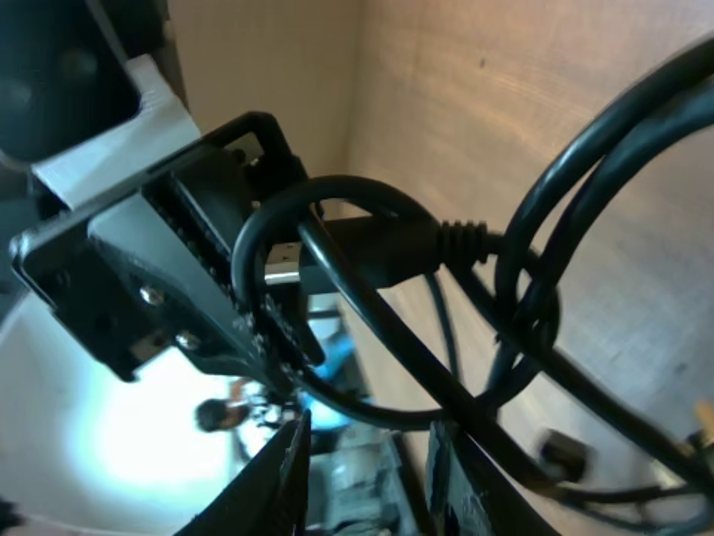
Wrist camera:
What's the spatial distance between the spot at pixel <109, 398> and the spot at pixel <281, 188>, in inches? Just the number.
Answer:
121.8
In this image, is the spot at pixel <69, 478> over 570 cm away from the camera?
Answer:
no
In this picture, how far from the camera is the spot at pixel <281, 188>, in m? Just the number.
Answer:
0.190
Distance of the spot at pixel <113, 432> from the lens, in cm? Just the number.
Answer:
289.8
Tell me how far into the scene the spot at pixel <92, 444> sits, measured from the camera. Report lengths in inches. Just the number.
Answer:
113.7
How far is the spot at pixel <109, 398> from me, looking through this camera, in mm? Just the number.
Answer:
2833
